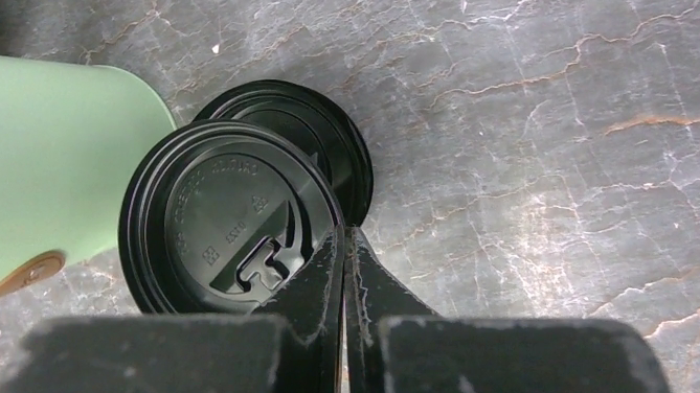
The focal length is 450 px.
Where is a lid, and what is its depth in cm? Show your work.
Pixel: (275, 105)
Edges: (233, 89), (373, 185)
Apparent size = √((373 − 233)² + (185 − 89)²) = 170 px
Physical size ≈ 7.9 cm
Depth = focal length × physical size ÷ apparent size = 450 × 7.9 ÷ 170 = 20.9 cm
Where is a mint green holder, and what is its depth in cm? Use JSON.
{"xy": [36, 132], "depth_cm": 17.4}
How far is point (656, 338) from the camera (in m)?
0.21
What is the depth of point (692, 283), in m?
0.20
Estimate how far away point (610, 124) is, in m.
0.20
